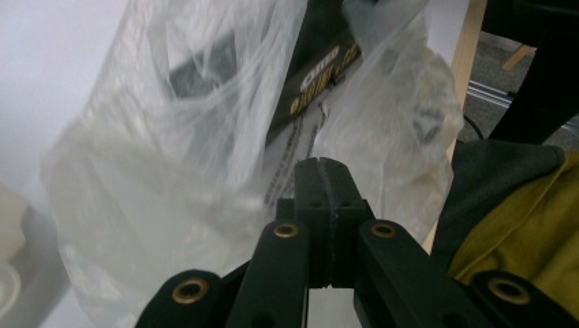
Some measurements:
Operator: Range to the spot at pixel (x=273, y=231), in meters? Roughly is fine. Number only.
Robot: 0.07
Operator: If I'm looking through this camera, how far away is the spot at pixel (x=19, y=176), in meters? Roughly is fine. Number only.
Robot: 0.18
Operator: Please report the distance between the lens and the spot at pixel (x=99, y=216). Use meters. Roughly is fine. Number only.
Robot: 0.17
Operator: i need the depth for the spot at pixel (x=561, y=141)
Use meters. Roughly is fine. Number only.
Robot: 1.08
